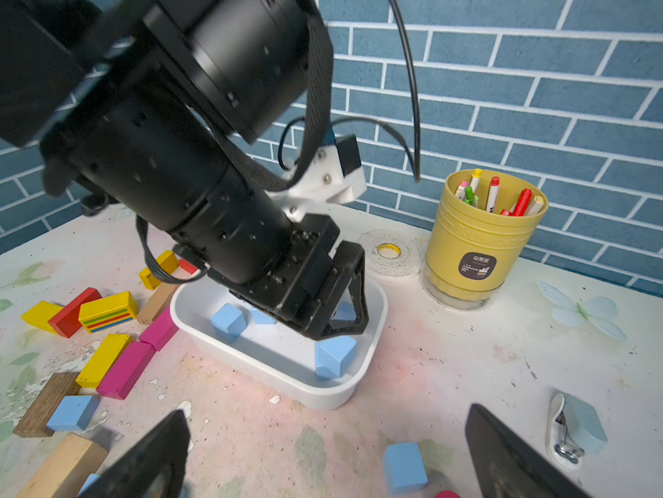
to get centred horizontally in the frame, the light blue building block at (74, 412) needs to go right.
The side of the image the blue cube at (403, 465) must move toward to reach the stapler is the right.
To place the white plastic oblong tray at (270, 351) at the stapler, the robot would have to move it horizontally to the right in the image.
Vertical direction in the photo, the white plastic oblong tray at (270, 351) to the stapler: down.
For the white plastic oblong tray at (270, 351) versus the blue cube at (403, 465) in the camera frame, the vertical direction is up.
